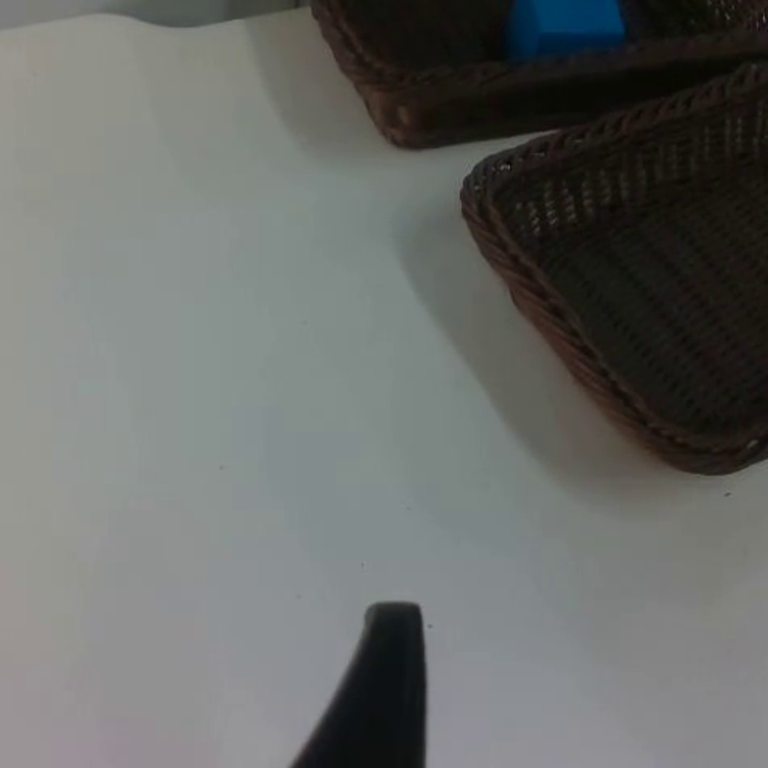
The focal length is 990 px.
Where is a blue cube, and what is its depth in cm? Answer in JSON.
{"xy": [549, 25], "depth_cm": 54.5}
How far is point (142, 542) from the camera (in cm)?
43.2
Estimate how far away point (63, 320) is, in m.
0.492
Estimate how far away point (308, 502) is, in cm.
44.9
